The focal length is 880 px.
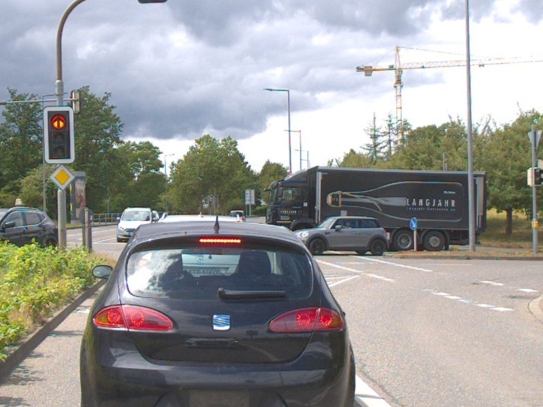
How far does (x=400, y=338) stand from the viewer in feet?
36.9

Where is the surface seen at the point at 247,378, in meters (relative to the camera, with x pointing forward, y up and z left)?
(4.92, -0.93, 0.13)

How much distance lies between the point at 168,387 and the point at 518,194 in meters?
43.1

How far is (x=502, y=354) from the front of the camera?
33.2 ft

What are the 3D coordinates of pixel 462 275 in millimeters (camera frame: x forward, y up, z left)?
(22277, -1707, -4692)

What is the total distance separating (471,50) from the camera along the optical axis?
3237cm

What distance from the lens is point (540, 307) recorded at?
14.7 m

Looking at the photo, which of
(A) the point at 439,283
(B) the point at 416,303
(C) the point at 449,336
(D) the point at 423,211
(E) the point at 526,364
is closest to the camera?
(E) the point at 526,364

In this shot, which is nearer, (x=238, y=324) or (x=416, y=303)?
(x=238, y=324)

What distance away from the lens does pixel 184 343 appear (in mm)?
5040

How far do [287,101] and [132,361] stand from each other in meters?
62.7

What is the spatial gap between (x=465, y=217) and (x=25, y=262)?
28.5 m

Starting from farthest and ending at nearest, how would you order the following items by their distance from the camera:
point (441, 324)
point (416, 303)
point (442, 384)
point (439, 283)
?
point (439, 283) → point (416, 303) → point (441, 324) → point (442, 384)

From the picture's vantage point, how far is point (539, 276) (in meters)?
21.7

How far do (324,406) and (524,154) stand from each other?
4257cm

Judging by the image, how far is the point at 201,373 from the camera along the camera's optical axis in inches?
193

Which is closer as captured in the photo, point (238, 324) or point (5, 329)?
point (238, 324)

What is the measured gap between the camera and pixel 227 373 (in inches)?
194

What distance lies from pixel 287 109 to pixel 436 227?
98.0 ft

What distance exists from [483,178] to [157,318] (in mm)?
35857

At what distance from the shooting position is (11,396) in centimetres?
715

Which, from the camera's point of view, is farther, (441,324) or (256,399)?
(441,324)

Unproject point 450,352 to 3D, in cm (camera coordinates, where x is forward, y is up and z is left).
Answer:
(1022, -161, -202)
